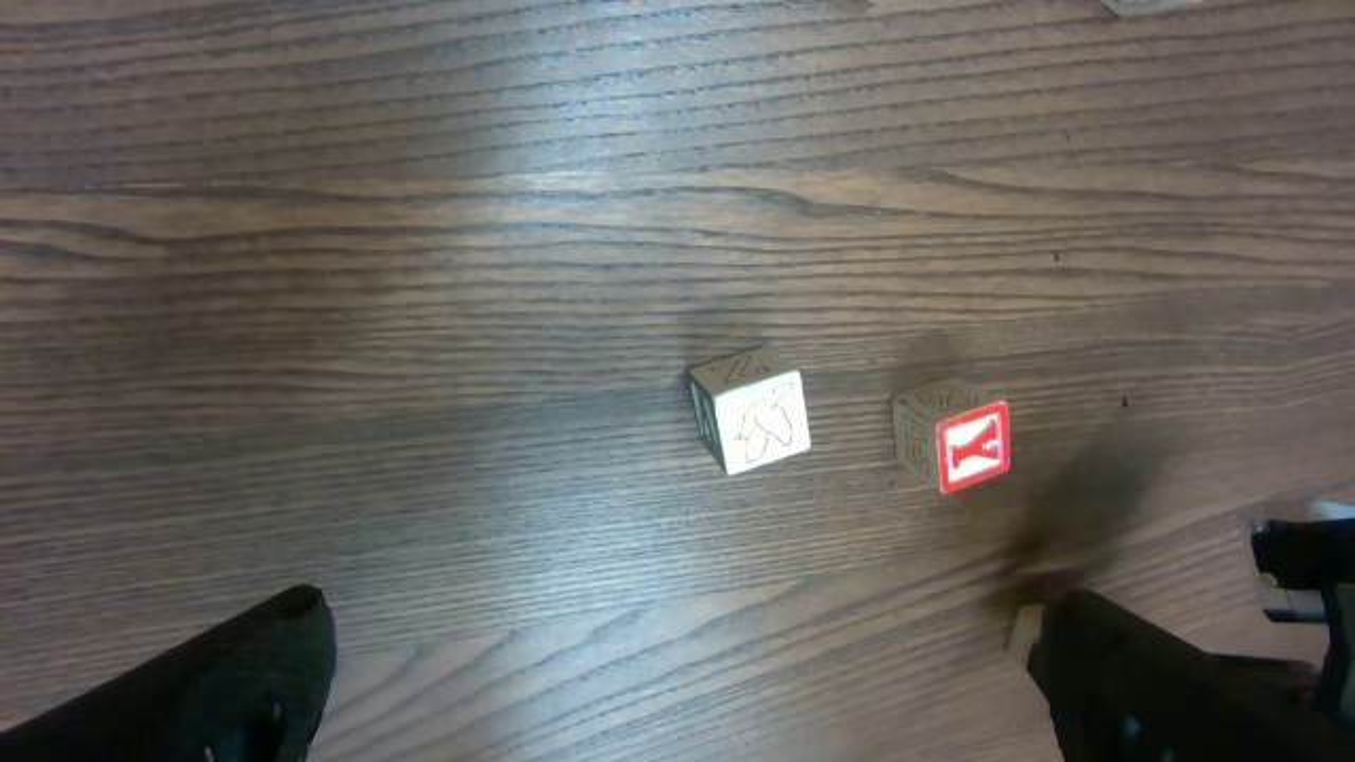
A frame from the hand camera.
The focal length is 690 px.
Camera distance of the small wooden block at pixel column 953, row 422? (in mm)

244 millimeters.

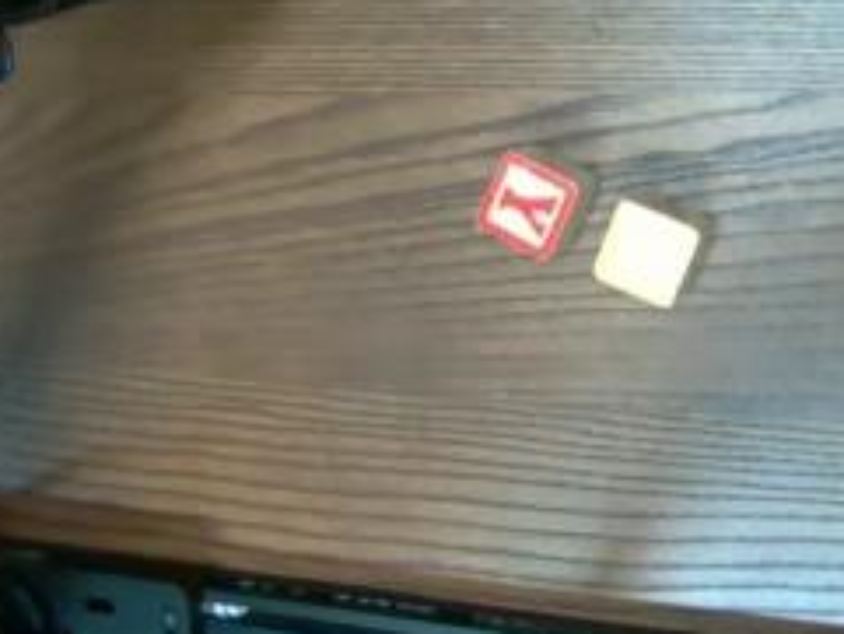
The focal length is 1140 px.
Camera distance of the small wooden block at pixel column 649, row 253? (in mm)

392 millimeters.

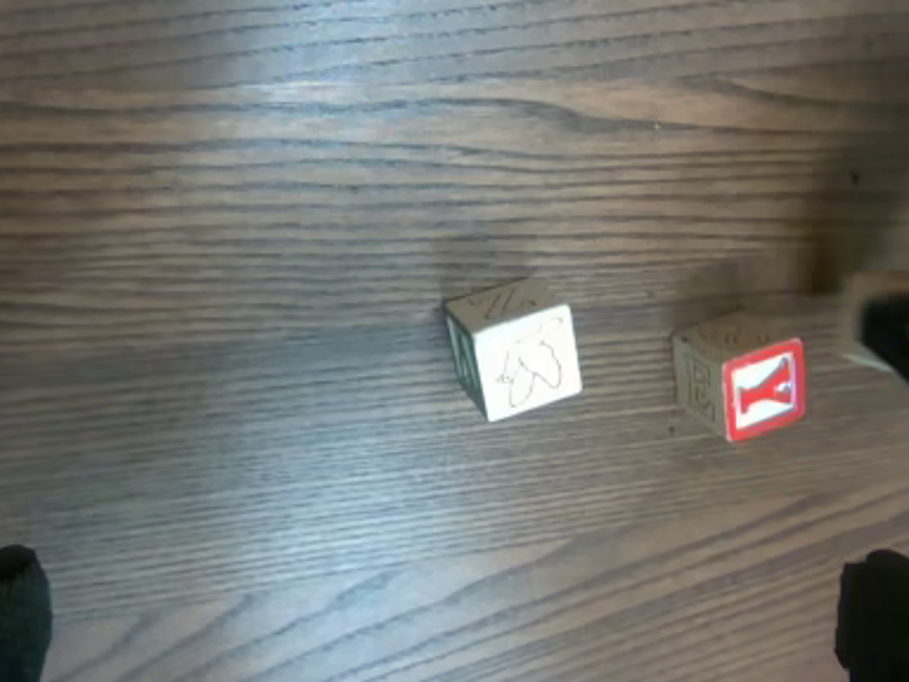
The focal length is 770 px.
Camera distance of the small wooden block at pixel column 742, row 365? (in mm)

244 millimeters.

